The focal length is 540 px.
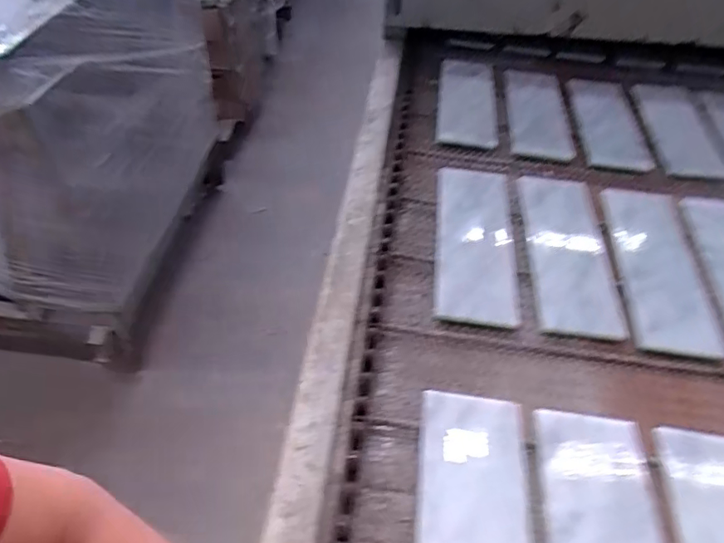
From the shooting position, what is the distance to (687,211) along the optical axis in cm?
84.5

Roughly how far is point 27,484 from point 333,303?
1.291 ft

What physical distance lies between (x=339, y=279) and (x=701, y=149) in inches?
28.36

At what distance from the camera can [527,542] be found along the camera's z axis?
1.633 feet

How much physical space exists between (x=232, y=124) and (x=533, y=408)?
1616 mm

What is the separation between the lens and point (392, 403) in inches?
23.41

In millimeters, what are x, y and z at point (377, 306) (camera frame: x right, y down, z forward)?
(19, 44, 669)

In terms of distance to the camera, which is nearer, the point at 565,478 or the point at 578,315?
the point at 565,478

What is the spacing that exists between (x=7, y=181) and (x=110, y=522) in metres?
0.909

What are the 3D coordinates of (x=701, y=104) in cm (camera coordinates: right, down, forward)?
(68.1, -33.6, 108.2)

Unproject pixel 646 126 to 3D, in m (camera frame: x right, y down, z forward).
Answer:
(0.540, -0.275, 1.024)

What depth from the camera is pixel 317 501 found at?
51.5 centimetres

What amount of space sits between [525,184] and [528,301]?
0.777 ft

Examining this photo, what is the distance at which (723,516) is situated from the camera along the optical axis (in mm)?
530

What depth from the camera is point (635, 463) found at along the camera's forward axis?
1.839 ft

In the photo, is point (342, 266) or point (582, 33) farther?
point (582, 33)

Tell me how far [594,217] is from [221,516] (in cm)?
111.5

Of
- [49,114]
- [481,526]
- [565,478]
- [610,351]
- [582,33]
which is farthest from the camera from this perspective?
[582,33]

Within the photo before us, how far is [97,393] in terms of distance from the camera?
145.7cm

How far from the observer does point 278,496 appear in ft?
1.700

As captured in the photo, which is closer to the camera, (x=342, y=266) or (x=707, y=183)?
(x=342, y=266)

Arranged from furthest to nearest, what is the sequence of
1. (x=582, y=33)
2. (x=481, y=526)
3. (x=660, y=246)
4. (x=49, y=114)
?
1. (x=582, y=33)
2. (x=49, y=114)
3. (x=660, y=246)
4. (x=481, y=526)

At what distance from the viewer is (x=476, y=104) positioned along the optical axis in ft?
3.165
